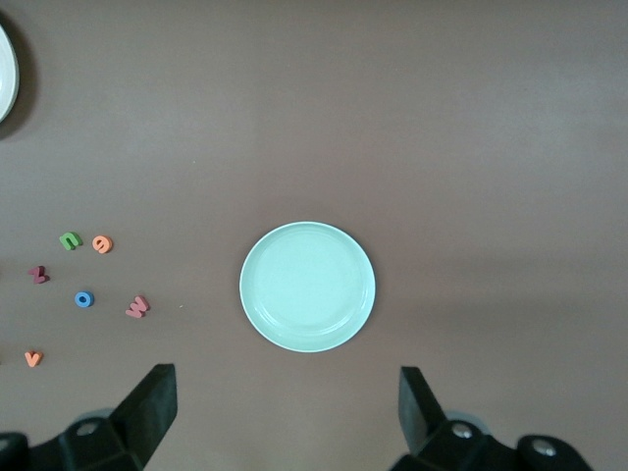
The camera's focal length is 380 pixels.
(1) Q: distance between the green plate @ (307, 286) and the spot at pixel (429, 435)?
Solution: approx. 46.4 cm
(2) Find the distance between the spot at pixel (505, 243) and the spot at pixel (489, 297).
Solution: approx. 8.5 cm
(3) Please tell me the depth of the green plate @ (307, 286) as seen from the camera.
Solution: approx. 57.4 cm
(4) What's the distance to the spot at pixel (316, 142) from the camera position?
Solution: approx. 54.4 cm
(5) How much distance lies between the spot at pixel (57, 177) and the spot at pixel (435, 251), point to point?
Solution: approx. 57.8 cm
